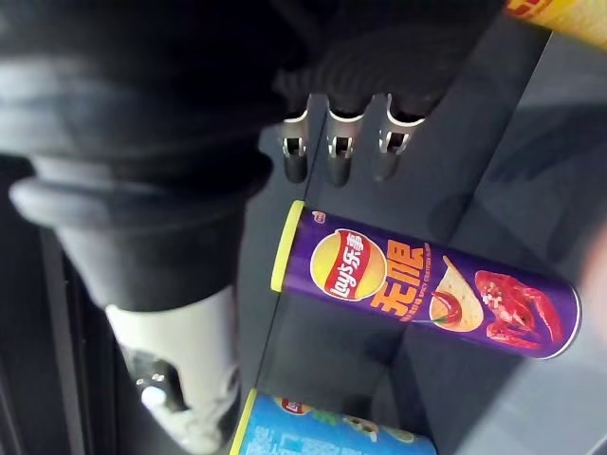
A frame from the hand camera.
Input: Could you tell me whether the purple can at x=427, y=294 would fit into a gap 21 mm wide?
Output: no
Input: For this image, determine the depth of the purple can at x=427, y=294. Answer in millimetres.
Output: Depth: 170 mm.
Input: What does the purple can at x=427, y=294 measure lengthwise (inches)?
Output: Estimated 7.3 in.
